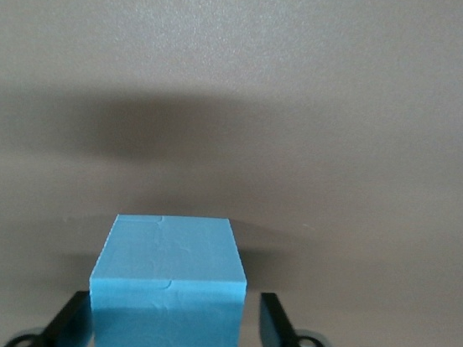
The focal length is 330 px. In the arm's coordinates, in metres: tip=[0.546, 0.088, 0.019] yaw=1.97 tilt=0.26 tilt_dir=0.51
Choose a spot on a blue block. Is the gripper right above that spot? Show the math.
Blue block: at (167, 310)
Where the gripper would land: (176, 302)
Offset right in the picture ≈ -0.002 m
Offset up in the picture ≈ 0.024 m (measured parallel to the ground, though from here the point appears below the landing spot)
Picture right, in the arm's axes = (cos(yaw), sin(yaw)) = (cos(1.97), sin(1.97)) = (-0.389, 0.921)
Picture up, in the arm's axes = (-sin(yaw), cos(yaw)) = (-0.921, -0.389)
Move = offset right × picture right + offset up × picture up = -0.002 × (-0.389, 0.921) + 0.024 × (-0.921, -0.389) = (-0.021, -0.011) m
Goal = tip + move = (0.546, 0.088) + (-0.021, -0.011) = (0.525, 0.077) m
Distance to move = √((-0.021)² + (-0.011)²) = 0.024 m
Lined up (within 0.02 m)? 0.024 ≥ 0.02, so no
